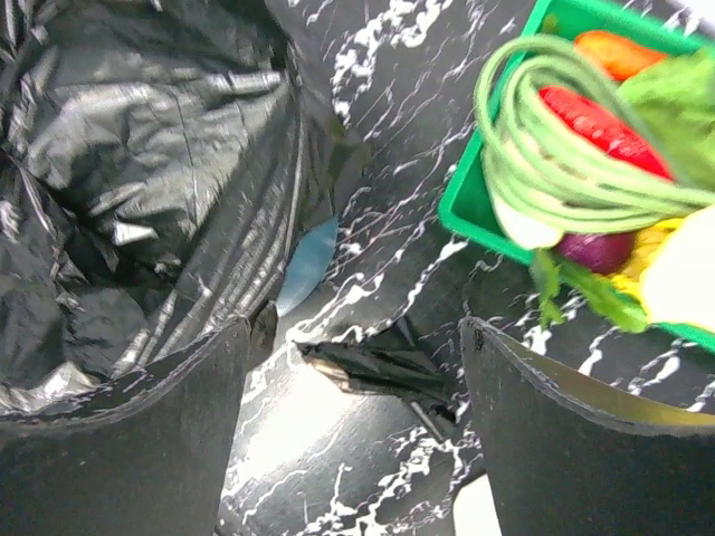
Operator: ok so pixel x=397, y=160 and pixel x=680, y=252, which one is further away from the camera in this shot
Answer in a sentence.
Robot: That's pixel x=397, y=160.
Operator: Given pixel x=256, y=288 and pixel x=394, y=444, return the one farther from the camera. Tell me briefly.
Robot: Pixel x=394, y=444, by depth.
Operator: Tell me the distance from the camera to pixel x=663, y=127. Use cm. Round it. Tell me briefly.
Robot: Close to 39 cm.
